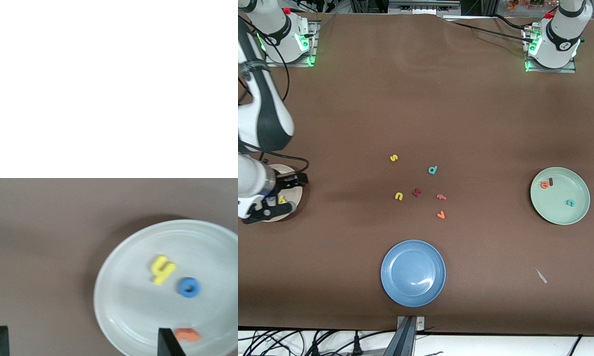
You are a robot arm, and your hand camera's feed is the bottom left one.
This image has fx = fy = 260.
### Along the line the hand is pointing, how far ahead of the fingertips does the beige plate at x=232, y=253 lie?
~13.2 cm

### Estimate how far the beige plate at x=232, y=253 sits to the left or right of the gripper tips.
right: 16.2 cm

